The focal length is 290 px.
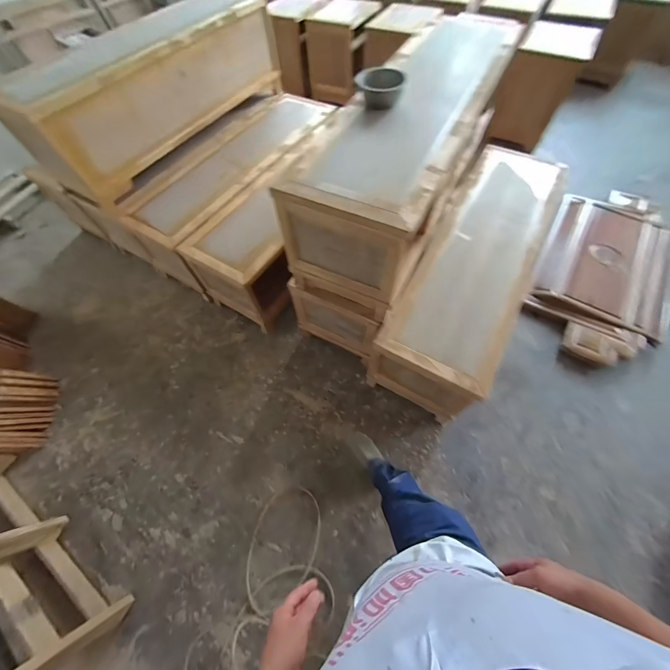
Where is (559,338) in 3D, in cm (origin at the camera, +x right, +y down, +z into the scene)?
(127.7, 2.2, 162.9)

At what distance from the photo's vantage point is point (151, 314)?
183.5 centimetres

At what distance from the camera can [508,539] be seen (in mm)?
1196

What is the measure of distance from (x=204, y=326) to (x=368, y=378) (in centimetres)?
105.1

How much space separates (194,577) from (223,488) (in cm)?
33.1

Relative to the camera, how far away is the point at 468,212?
143.3cm

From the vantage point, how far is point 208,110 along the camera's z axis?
1760mm

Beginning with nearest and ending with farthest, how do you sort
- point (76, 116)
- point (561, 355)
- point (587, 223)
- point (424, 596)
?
point (424, 596) → point (76, 116) → point (561, 355) → point (587, 223)

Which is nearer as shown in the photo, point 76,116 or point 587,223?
point 76,116

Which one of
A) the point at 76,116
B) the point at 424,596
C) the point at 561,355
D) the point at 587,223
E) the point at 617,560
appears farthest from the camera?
the point at 587,223

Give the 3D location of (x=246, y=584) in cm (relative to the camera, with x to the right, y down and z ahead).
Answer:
(-35.3, 99.5, 113.9)

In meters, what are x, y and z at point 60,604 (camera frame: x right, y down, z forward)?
(-1.059, 1.041, 1.102)

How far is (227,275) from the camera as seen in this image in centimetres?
145.2

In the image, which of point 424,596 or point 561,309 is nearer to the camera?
point 424,596

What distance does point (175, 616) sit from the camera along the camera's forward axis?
44.16 inches

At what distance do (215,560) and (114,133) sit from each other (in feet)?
6.768

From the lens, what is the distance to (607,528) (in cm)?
121.4

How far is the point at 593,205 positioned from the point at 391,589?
9.014 ft

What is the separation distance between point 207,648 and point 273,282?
1.554m

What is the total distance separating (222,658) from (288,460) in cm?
69.0

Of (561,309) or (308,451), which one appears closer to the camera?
(308,451)

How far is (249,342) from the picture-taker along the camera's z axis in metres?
1.694

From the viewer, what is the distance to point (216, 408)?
4.960 feet
